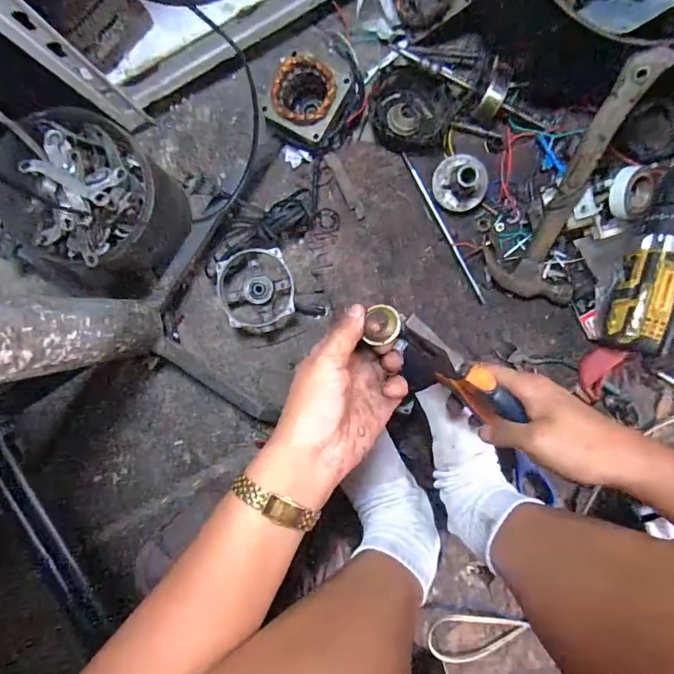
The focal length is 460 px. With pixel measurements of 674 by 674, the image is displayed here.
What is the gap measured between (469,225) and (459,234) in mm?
14

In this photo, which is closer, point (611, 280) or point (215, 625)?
point (215, 625)

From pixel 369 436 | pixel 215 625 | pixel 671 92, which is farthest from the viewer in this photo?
pixel 671 92

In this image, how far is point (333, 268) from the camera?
520 mm

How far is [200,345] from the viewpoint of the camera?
1.779ft

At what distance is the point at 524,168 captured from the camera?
50.0 centimetres

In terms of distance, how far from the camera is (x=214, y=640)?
0.864 feet

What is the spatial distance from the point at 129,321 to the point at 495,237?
392 millimetres

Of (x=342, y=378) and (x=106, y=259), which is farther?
(x=106, y=259)

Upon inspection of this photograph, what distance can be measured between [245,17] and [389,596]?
1.727 feet

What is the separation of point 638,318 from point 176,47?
20.59 inches

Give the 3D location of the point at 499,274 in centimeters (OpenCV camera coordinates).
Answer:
(17.7, -6.8, 49.8)

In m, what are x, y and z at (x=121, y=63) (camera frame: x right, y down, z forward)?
(-0.207, -0.263, 0.439)

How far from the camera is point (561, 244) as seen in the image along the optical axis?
49.7 cm

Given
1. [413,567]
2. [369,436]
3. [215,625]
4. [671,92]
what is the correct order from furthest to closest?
[671,92]
[413,567]
[369,436]
[215,625]

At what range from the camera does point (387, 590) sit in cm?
33.3

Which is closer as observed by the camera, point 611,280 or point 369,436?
point 369,436

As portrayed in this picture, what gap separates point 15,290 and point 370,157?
459mm

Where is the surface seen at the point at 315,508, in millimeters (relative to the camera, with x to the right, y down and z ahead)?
(-13, 106, 284)

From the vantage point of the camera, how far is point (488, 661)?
1.781 feet

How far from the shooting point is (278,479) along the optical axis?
10.93 inches

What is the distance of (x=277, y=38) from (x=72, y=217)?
0.31m

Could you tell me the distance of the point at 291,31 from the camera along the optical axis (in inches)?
20.33
